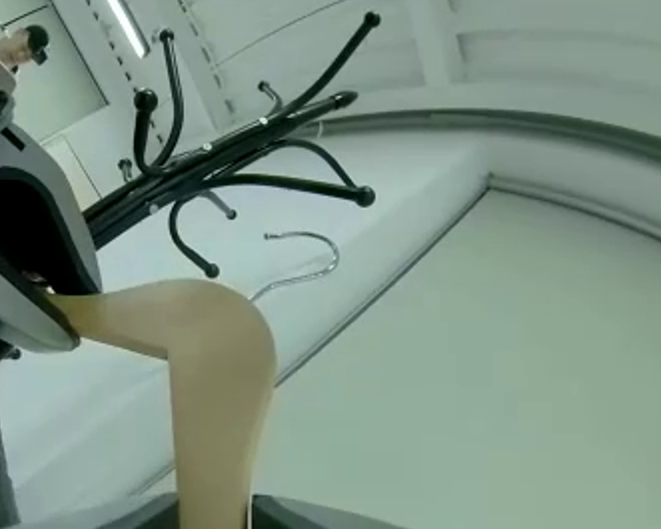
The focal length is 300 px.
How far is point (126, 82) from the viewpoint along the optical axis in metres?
3.634

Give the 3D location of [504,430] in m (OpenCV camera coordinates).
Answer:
(0.316, 0.256, 0.464)

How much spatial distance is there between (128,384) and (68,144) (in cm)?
452.2

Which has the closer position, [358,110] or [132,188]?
[132,188]

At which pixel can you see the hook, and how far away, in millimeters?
[336, 258], 679 millimeters

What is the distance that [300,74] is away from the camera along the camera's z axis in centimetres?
199.7

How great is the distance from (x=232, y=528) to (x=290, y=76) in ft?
7.994

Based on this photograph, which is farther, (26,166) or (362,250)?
(362,250)

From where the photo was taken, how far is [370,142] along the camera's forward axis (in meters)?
1.481

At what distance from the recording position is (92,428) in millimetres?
346

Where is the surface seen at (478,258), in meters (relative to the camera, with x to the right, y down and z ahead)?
(0.417, -0.029, 0.883)

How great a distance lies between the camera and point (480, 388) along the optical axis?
1.778ft

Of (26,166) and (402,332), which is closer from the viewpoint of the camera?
(26,166)

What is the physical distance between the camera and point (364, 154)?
51.98 inches

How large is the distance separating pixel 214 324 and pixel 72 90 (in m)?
5.320

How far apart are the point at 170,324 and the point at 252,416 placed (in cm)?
5.5

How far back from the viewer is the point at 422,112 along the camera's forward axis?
1579 millimetres

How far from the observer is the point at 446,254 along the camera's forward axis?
3.039ft
